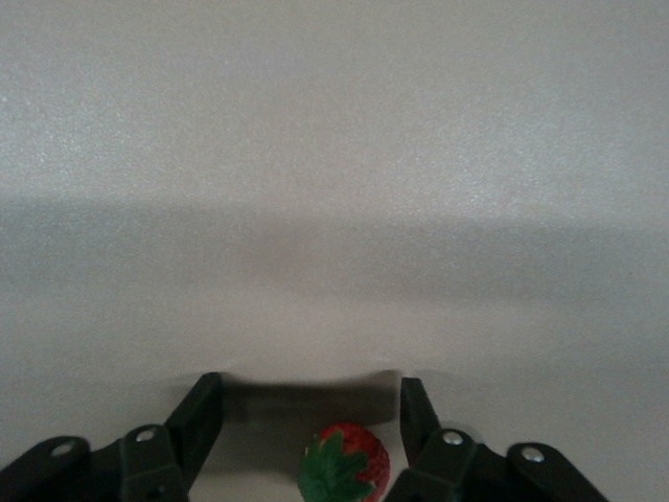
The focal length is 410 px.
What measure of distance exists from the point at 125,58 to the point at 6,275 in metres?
0.084

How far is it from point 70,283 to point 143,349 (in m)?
0.033

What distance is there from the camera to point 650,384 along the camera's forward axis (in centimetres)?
16.5

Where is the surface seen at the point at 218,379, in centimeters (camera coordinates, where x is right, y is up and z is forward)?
(-4.4, -4.6, 14.9)

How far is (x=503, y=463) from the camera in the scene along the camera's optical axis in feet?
0.354

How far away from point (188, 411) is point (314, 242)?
6.8 centimetres

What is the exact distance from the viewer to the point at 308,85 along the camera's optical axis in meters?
0.138

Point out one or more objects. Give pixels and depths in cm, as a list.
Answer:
- strawberry (345,466): 13.4 cm

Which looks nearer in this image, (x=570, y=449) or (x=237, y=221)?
(x=237, y=221)

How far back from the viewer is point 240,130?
13.8 centimetres

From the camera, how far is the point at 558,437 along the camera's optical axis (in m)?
0.164

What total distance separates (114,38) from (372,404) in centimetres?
15.5

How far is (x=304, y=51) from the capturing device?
13.7 cm

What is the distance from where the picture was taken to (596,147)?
0.151 meters

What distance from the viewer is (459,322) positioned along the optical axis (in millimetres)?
154

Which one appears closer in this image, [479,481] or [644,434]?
[479,481]

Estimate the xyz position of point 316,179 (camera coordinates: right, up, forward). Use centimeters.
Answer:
(-0.8, 2.7, 14.2)

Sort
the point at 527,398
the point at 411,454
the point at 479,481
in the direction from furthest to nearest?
the point at 527,398
the point at 411,454
the point at 479,481
